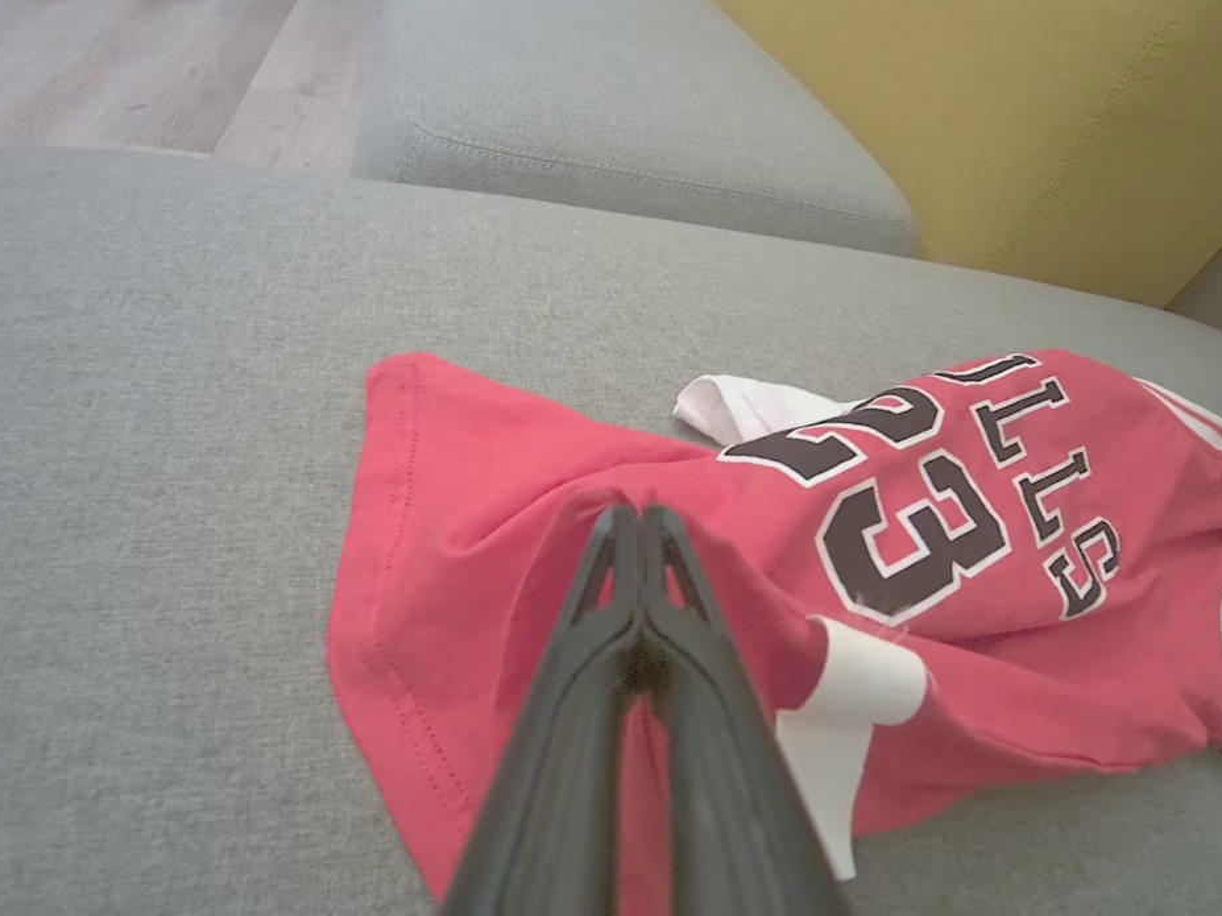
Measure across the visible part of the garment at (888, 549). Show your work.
True span ≈ 13.8 cm
Opposite edges: (885, 391), (894, 826)
Span in pixels = √((894 - 885)² + (826 - 391)²) = 435 px
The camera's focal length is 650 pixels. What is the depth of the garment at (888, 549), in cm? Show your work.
Depth = focal length · true span / span in pixels = 650 · 13.8 / 435 = 20.6 cm
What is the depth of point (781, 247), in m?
0.43
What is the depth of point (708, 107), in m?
0.64
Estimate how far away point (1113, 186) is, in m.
0.60
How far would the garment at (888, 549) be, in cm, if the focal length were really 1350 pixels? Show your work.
Depth = focal length · true span / span in pixels = 1350 · 13.8 / 435 = 42.8 cm
